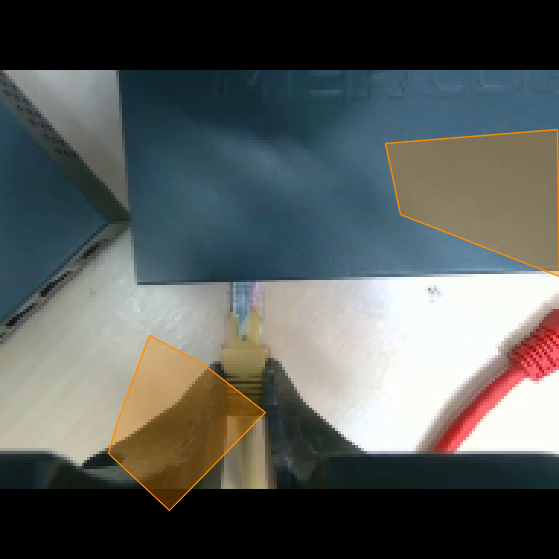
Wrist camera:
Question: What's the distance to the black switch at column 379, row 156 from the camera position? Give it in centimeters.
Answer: 12 cm

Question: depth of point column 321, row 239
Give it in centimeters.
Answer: 12 cm

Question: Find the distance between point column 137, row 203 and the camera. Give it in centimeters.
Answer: 12 cm

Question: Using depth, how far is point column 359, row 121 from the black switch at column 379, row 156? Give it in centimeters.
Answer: 1 cm

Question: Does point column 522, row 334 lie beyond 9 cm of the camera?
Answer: yes

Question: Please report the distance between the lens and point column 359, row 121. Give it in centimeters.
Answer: 12 cm

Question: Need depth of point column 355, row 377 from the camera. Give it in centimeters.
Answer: 15 cm

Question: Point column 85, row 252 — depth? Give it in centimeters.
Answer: 13 cm

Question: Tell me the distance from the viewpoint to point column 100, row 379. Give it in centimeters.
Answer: 15 cm

